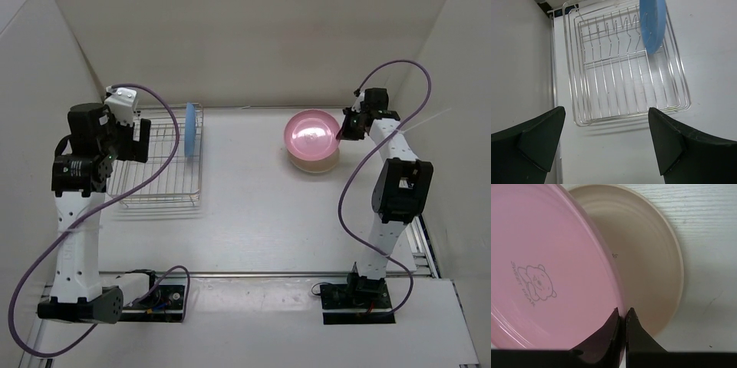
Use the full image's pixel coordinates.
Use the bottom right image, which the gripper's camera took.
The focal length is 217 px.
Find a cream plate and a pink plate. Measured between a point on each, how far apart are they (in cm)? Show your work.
Cream plate: at (651, 247), depth ≈ 25.0 cm
Pink plate: at (525, 264), depth ≈ 18.3 cm
Offset in the image plane ≈ 11.6 cm
Depth offset = 25.0 − 18.3 = 6.7 cm
Distance = √(offset in the image plane² + depth offset²) = √(11.6² + 6.7²) = 13.4 cm
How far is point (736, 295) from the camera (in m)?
0.235
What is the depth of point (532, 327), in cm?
21.6
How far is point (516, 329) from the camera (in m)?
0.224
